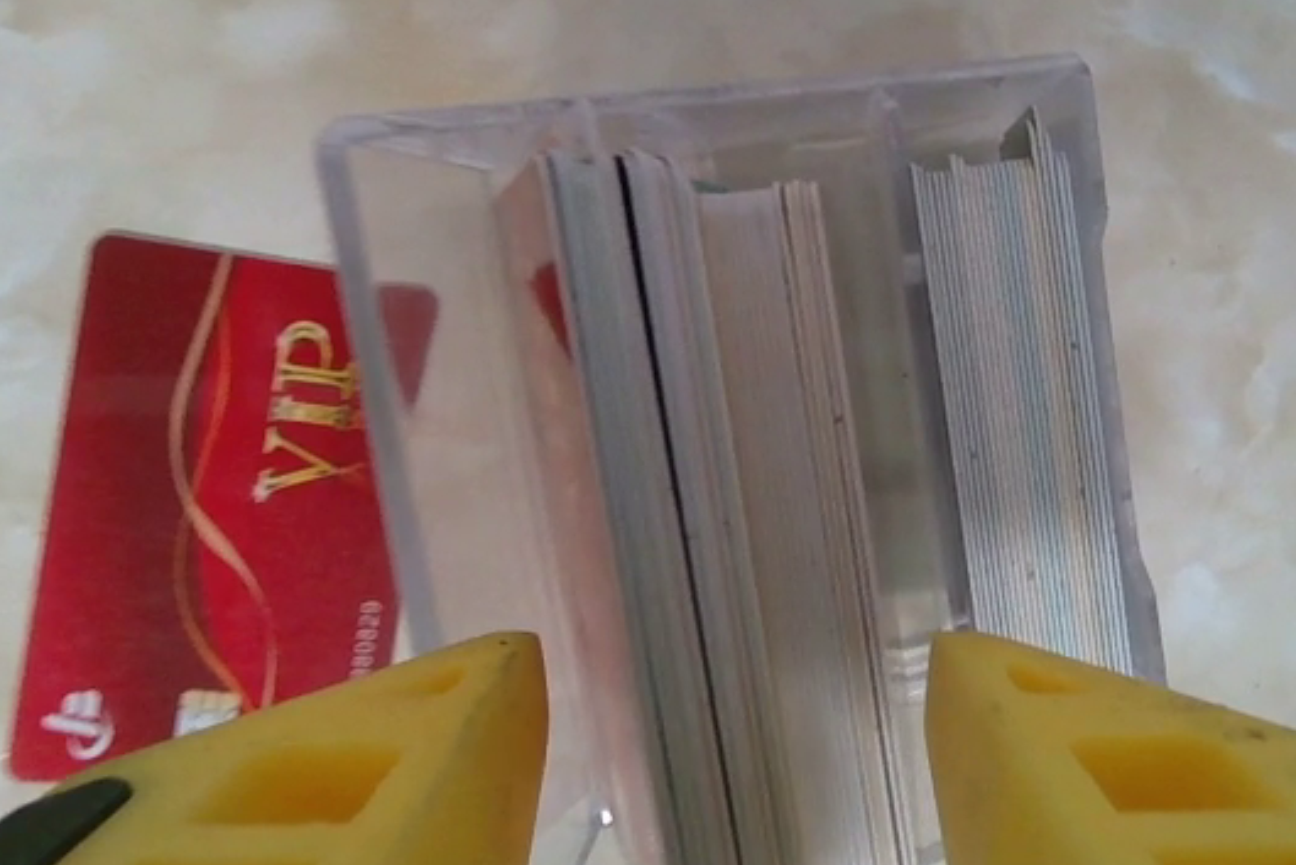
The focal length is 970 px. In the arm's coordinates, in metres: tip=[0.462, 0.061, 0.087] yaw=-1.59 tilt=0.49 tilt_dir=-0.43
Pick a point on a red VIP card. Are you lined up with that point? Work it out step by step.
Red VIP card: at (219, 584)
Going straight down, the gripper lands at: (643, 515)
Gap right in the image ≈ -0.069 m
Gap up in the image ≈ -0.007 m
Image right, in the arm's axes = (cos(yaw), sin(yaw)) = (cos(-1.59), sin(-1.59)) = (-0.019, -1.000)
Image up, in the arm's axes = (-sin(yaw), cos(yaw)) = (1.000, -0.019)
Move = gap right · image right + gap up · image up = -0.069 · (-0.019, -1.000) + (-0.007) · (1.000, -0.019) = (-0.006, 0.069) m
New position = tip + move = (0.462, 0.061) + (-0.006, 0.069) = (0.456, 0.130) m
Length of the move = √((-0.006)² + 0.069²) = 0.069 m
Lined up (within 0.02 m)? 0.069 ≥ 0.02, so no
